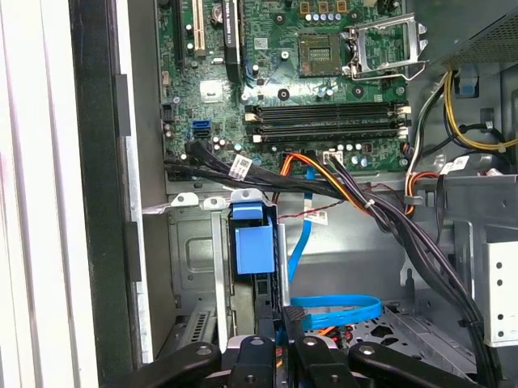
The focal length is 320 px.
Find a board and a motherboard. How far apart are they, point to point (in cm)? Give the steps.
Board: pixel (198, 92), depth ≈ 31.5 cm
Motherboard: pixel (257, 84), depth ≈ 31.7 cm
Difference in the image plane ≈ 5.9 cm
Depth difference = 31.7 - 31.5 = 0.2 cm
Distance = √(difference in the image plane² + depth difference²) = √(5.9² + 0.2²) = 5.9 cm
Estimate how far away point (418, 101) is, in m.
0.333
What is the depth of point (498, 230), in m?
0.216
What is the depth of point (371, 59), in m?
0.320
